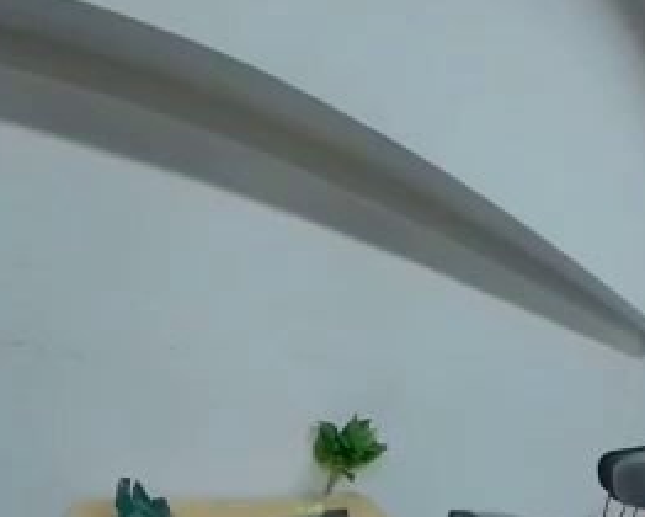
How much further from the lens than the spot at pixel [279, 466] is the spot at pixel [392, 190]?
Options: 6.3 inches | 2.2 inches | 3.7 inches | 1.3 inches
6.3 inches

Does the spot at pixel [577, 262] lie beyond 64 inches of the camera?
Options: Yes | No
No

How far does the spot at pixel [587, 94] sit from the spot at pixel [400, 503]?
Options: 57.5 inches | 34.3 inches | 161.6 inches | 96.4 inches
57.5 inches

